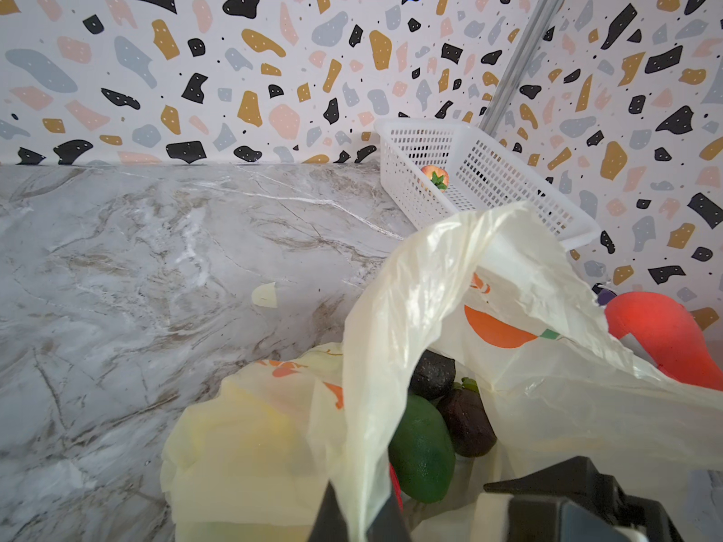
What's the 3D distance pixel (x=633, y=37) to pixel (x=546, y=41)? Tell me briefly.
A string stretched from pixel (x=633, y=37) to pixel (x=546, y=41) would measure 15.7 centimeters.
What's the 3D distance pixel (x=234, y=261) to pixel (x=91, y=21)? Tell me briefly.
A string stretched from pixel (x=234, y=261) to pixel (x=91, y=21) would measure 32.2 centimeters.
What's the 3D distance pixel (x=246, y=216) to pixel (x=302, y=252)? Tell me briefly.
A string stretched from pixel (x=246, y=216) to pixel (x=302, y=252) would measure 10.6 centimeters.
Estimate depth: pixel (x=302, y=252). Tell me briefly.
In this image, the depth of pixel (x=302, y=252) is roughly 44.5 centimeters.
